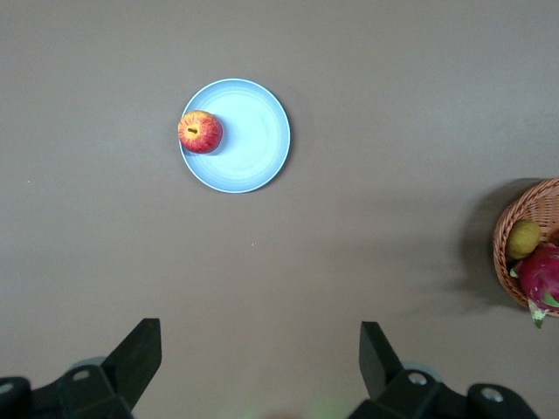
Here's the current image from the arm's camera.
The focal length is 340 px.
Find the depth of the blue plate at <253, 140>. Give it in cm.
61.7
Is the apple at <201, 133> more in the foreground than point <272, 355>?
yes
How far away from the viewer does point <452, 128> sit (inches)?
23.8
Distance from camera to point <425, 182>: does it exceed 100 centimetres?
no
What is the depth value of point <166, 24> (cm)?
59.9
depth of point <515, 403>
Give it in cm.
9.3
